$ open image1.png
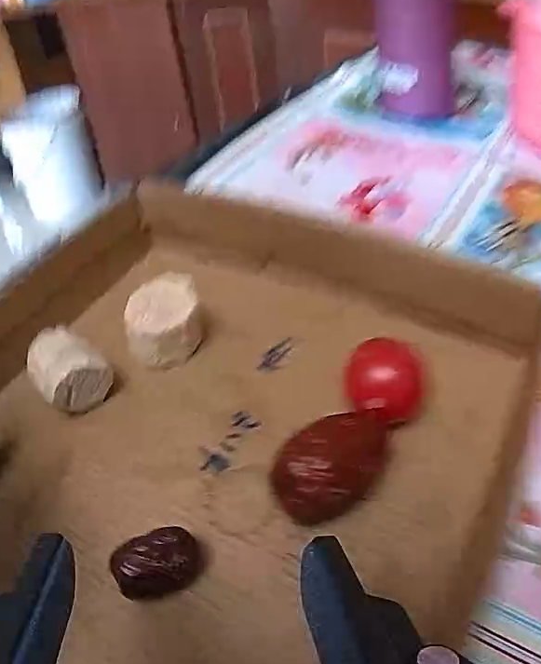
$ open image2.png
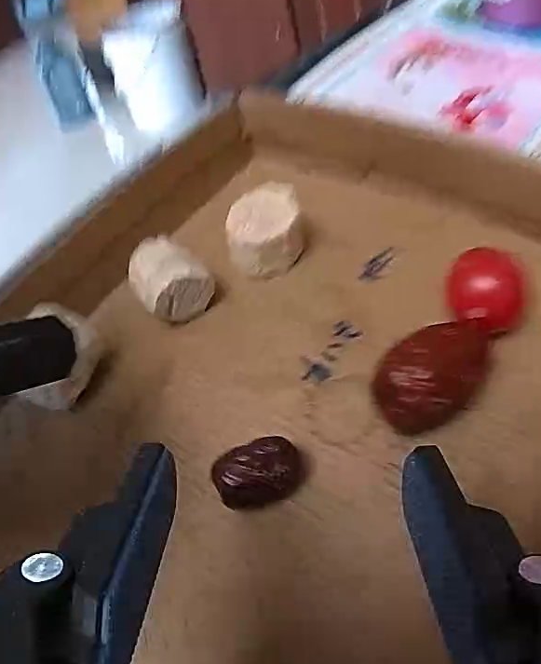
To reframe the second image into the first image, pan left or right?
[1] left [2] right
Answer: [2]
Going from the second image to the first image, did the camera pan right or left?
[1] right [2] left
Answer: [1]
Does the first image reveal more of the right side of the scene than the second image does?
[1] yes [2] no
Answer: [1]
